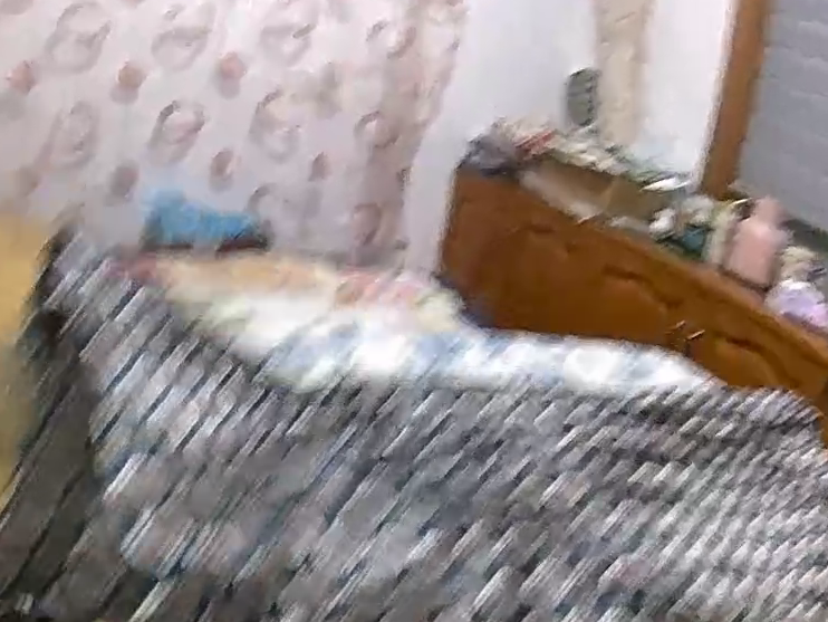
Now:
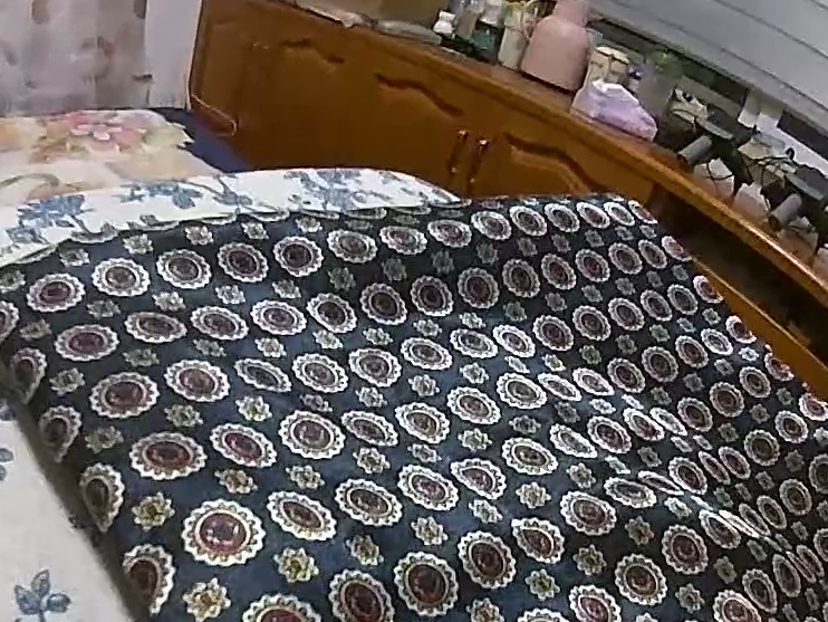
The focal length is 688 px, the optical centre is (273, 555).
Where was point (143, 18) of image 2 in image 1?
[404, 189]
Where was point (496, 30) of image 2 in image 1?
[703, 230]
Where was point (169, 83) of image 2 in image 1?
[422, 250]
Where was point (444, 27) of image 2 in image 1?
[661, 225]
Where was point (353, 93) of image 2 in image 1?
[585, 281]
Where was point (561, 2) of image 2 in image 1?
[758, 205]
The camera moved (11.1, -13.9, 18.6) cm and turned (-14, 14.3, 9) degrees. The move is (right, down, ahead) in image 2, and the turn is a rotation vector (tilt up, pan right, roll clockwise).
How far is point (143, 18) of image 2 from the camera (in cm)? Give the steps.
Match in image 1: (404, 189)
Lens distortion: too large to triangulate
Depth ≈ 153.2 cm
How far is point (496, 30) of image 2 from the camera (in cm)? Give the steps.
Match in image 1: (703, 230)
Lens distortion: too large to triangulate
Depth ≈ 127.2 cm
